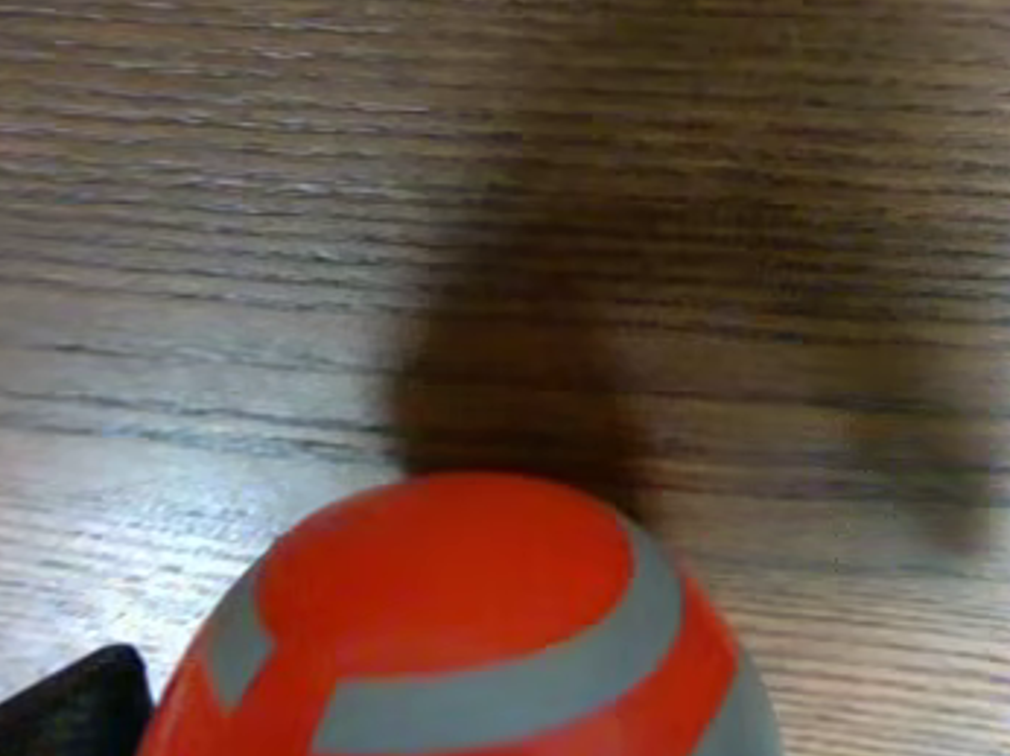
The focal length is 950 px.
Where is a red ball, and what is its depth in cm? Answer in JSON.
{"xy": [471, 707], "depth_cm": 7.2}
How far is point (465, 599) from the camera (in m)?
0.078
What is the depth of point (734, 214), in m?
0.101
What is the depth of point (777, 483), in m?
0.112
